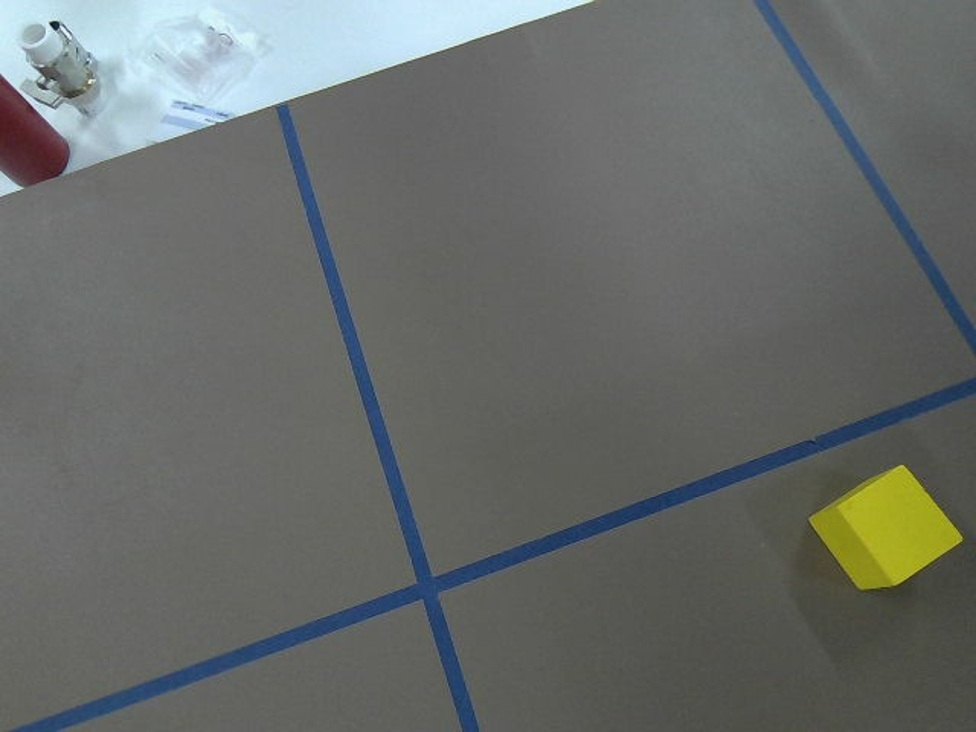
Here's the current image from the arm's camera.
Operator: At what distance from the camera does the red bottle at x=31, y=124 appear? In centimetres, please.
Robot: ~60.9 centimetres.
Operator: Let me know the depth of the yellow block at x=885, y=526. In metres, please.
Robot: ~0.398 metres.
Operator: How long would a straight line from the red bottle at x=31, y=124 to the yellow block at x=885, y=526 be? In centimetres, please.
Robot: ~72.0 centimetres.
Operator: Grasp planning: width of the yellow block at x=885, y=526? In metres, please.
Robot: ~0.066 metres.
